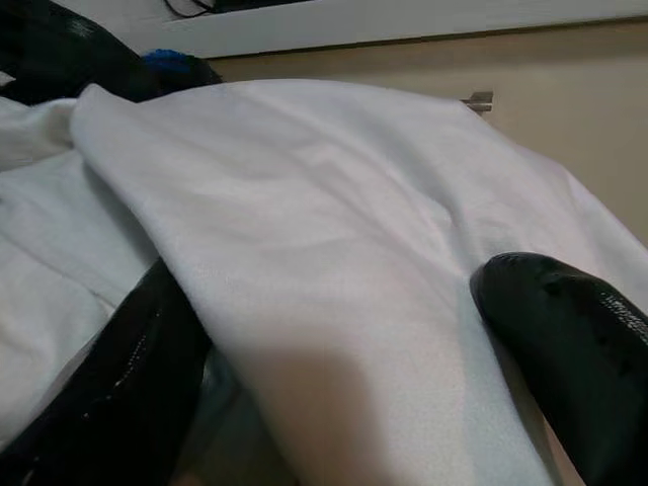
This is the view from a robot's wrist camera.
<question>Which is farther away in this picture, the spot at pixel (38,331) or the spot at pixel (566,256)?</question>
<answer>That's the spot at pixel (566,256).</answer>
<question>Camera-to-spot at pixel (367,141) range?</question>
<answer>Roughly 12.7 cm from the viewpoint.</answer>
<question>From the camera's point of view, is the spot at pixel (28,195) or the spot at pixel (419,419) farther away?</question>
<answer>The spot at pixel (28,195), by depth.</answer>
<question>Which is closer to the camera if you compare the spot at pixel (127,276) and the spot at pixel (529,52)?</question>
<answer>The spot at pixel (127,276) sits closer.</answer>
